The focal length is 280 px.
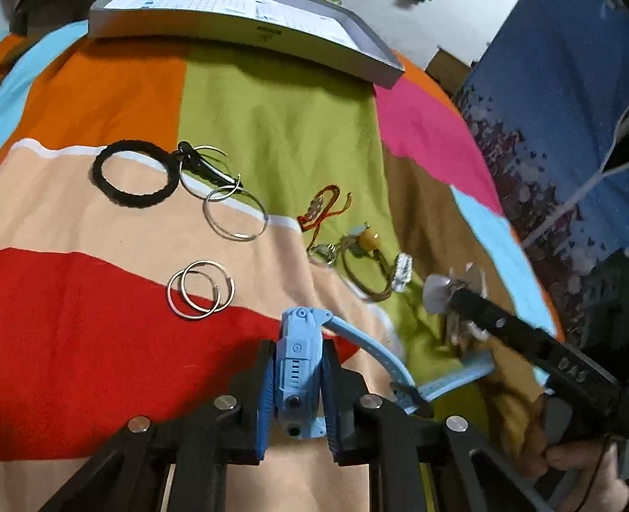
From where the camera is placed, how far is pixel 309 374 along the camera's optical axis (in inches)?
3.81

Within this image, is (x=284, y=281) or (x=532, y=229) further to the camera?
(x=532, y=229)

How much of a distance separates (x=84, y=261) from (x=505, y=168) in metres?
1.19

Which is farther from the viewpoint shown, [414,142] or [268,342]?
[414,142]

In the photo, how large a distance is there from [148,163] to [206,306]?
10.0 centimetres

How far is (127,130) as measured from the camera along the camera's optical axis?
15.3 centimetres

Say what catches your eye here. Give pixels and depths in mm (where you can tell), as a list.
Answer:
- colourful blanket (48,345)
- black hair tie (135,175)
- blue patterned cloth (577,116)
- flat grey box (255,42): 209 mm
- amber bead bracelet (368,243)
- red cord bracelet (324,208)

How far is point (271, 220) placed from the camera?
0.621 ft

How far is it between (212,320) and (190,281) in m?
0.02

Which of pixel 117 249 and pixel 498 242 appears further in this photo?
pixel 498 242

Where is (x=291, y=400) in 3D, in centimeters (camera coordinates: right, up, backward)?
(-0.8, -5.1, -9.2)

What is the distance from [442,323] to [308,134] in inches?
8.09

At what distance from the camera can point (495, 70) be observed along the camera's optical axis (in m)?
0.85

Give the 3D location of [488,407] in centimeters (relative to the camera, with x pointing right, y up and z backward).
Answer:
(14.9, -12.2, -18.1)

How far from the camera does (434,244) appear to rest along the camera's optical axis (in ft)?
0.86

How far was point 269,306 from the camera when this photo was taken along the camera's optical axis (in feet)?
0.50

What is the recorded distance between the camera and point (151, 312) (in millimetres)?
118

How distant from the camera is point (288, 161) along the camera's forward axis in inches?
9.15
